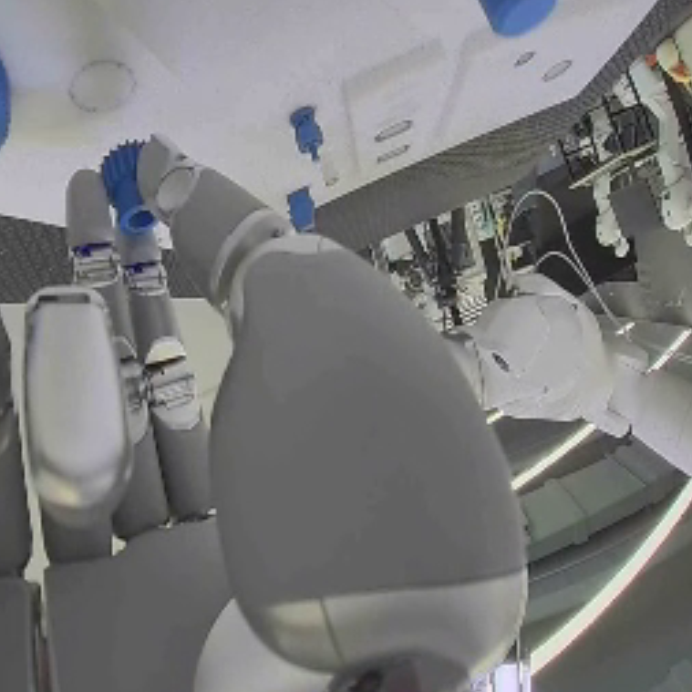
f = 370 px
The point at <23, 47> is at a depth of 5.9 cm.
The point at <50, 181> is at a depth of 12.1 cm.
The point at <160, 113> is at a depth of 12.1 cm.
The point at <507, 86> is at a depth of 21.9 cm.
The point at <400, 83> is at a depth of 17.0 cm.
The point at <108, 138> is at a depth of 11.8 cm.
